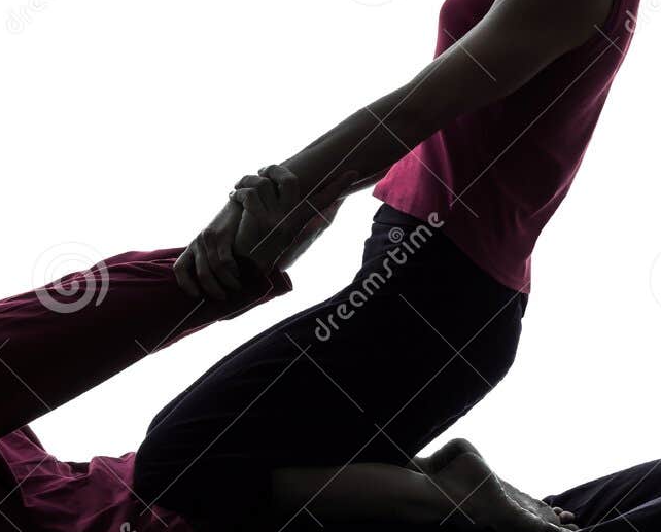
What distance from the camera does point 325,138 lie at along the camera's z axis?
1.83 metres

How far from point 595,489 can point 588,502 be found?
0.14 ft

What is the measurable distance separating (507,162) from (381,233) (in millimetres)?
181

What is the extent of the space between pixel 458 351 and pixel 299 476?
239 mm

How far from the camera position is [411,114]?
5.93ft

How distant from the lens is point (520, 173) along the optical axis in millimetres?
1931

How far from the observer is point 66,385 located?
190 cm

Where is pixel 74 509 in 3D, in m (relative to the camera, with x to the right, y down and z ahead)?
(-0.31, 0.30, 2.01)

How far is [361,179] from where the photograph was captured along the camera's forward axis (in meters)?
1.84

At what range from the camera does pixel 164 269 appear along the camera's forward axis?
1917 millimetres

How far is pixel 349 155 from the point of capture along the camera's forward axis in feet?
5.96

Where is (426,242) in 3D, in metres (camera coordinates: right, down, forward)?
(0.11, -0.03, 1.94)

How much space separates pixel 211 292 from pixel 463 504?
412 millimetres

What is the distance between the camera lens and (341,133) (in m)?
1.82

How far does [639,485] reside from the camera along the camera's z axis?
2.25m

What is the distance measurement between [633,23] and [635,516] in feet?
1.92

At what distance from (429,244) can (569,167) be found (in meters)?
0.20

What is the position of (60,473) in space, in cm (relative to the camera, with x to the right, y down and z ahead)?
(-35, 27, 210)
